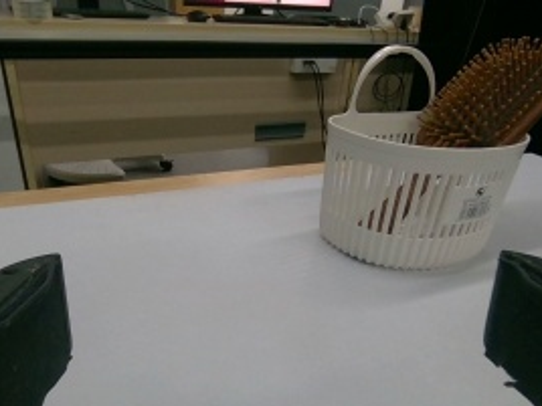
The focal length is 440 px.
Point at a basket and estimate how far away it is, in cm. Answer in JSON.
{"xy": [413, 196], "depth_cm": 31.1}
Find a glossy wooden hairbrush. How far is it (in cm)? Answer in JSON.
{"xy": [490, 104], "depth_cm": 35.3}
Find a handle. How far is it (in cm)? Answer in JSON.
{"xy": [393, 49], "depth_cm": 36.6}
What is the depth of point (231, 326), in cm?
27.8
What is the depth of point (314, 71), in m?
1.578
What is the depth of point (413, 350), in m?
0.264
